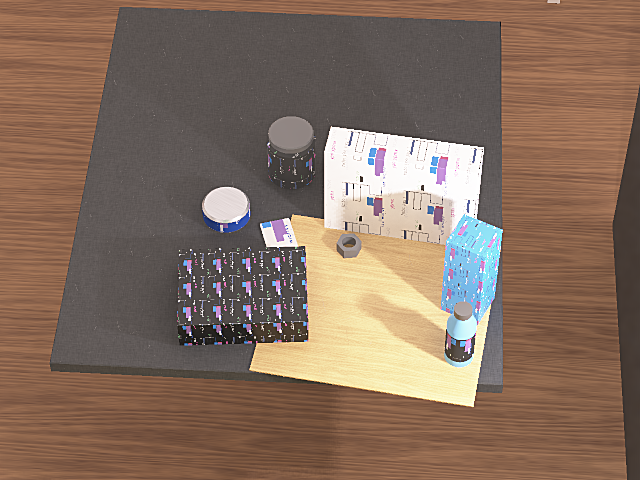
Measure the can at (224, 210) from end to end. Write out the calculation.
Physical size ≈ 8.3 cm
Opposite edges: (202, 210), (249, 210)
Size in pixels = 249 − 202 = 47 px
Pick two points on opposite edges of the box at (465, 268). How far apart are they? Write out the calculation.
Physical size ≈ 9.1 cm
Opposite edges: (444, 266), (496, 272)
Size in pixels = √((496 − 444)² + (272 − 266)²) = 52 px
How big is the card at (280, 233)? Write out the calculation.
Physical size ≈ 5.0 cm
Opposite edges: (264, 237), (292, 231)
Size in pixels = √((292 − 264)² + (237 − 231)²) = 29 px
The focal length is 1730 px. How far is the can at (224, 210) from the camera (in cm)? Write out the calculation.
Distance from the camera = focal length × physical size / size in pixels = 1730 × 8.3 / 47 = 305.5 cm
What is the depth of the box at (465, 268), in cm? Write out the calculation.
Distance from the camera = focal length × physical size / size in pixels = 1730 × 9.1 / 52 = 302.8 cm
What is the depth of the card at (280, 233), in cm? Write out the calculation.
Distance from the camera = focal length × physical size / size in pixels = 1730 × 5.0 / 29 = 298.3 cm
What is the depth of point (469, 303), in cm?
280.8
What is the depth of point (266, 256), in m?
2.967
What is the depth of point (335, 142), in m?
2.938
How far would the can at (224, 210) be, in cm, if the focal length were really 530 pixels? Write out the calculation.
Distance from the camera = focal length × physical size / size in pixels = 530 × 8.3 / 47 = 93.6 cm
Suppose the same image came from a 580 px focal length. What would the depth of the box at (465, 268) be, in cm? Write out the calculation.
Distance from the camera = focal length × physical size / size in pixels = 580 × 9.1 / 52 = 101.5 cm
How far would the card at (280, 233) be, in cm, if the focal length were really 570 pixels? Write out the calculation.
Distance from the camera = focal length × physical size / size in pixels = 570 × 5.0 / 29 = 98.3 cm
